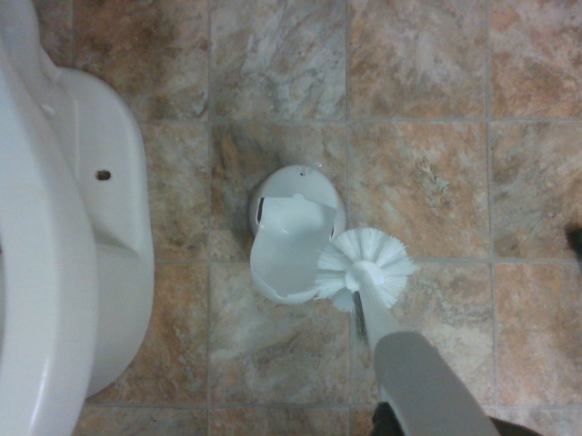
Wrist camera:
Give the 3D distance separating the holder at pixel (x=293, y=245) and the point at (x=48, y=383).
About 36.3 centimetres.
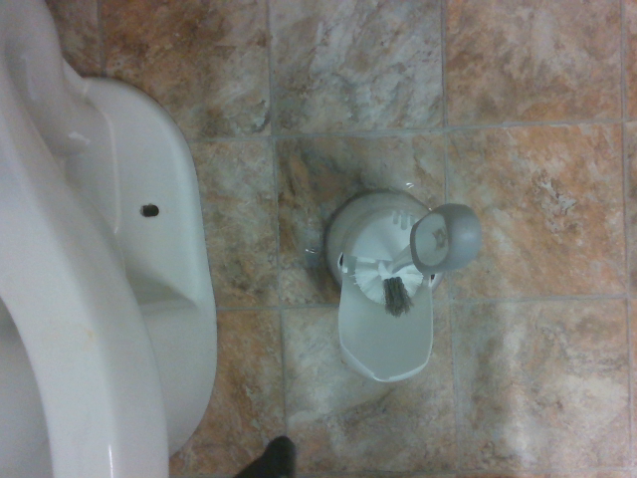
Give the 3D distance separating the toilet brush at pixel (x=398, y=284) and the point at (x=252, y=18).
About 35.7 centimetres.
